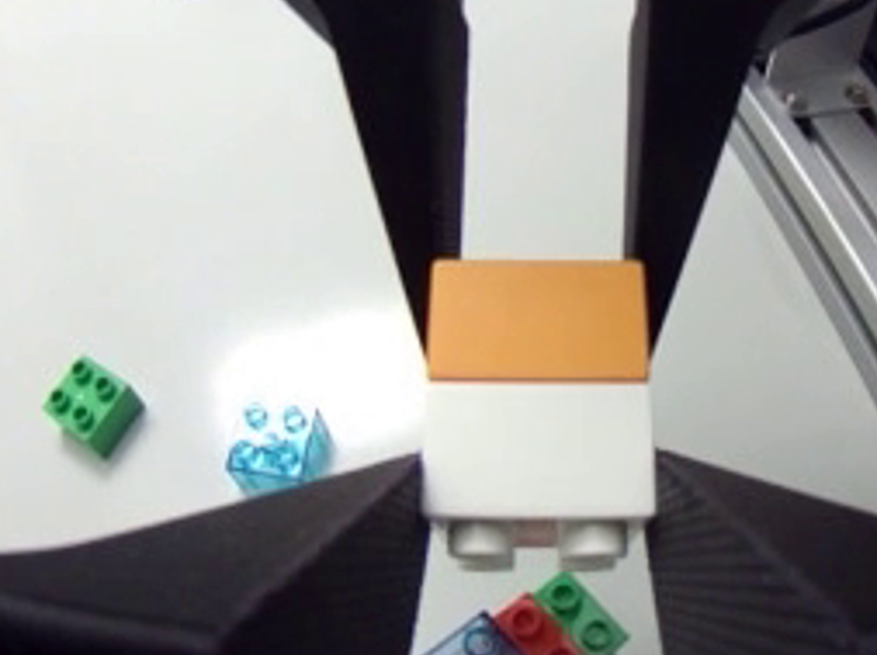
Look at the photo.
If this photo were converted to a disparity image with closer points shown lighter, which would be darker, the orange brick at pixel (535, 320) or the small green plastic duplo brick at pixel (95, 407)?
Answer:
The small green plastic duplo brick.
Which direction, right or left, would the orange brick at pixel (535, 320) need to go to end up on the other side of the small green plastic duplo brick at pixel (95, 407) as seen by the camera?
Answer:
Left.
Along the camera's left-right direction, which way would the orange brick at pixel (535, 320) have to move to get closer to the small green plastic duplo brick at pixel (95, 407): right or left?
Answer:
Left.
